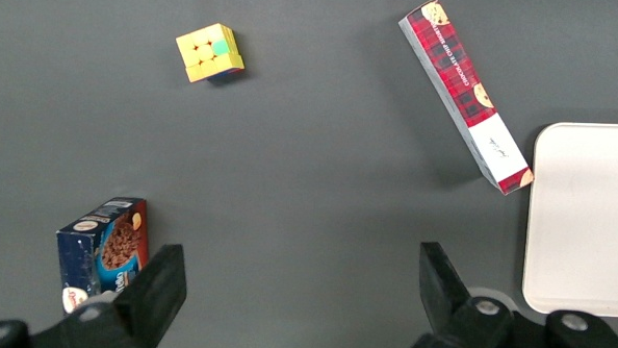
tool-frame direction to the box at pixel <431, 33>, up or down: up
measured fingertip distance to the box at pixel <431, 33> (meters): 0.339
